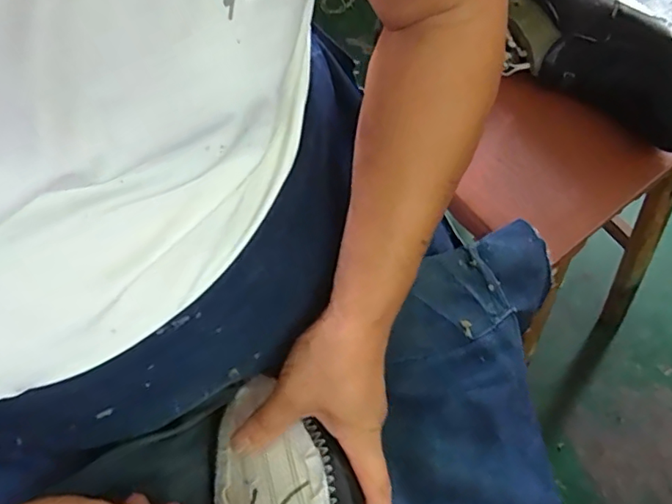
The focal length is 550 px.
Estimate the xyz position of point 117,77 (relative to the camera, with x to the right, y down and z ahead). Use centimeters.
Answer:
(-7.7, -6.3, 20.8)

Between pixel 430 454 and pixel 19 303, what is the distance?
284 mm

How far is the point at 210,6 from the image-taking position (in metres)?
0.21

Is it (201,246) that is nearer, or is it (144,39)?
(144,39)

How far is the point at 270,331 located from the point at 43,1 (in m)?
0.22

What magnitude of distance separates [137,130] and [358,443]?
237 mm

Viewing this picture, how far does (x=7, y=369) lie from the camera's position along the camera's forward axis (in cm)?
27.9

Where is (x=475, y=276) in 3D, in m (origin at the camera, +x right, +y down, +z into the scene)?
(0.112, 0.019, 0.423)

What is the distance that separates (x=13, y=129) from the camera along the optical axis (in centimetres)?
20.7

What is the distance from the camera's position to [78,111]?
210 millimetres

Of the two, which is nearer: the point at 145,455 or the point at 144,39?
the point at 144,39

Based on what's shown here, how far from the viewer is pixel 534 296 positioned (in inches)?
18.62

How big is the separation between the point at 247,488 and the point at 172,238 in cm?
19.1

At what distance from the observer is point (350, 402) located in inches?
13.91

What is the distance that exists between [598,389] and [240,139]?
0.91m

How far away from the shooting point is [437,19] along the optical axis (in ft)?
1.07

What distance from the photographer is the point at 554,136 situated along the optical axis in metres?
0.54

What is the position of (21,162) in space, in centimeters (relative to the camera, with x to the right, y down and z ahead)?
(-11.4, -3.3, 21.9)

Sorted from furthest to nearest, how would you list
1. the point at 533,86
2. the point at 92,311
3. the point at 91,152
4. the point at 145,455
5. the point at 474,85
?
the point at 533,86 → the point at 145,455 → the point at 474,85 → the point at 92,311 → the point at 91,152

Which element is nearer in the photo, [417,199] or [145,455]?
[417,199]

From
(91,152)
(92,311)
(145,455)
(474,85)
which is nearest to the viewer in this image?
(91,152)

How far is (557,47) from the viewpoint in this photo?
21.40 inches

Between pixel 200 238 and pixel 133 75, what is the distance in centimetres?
9.3
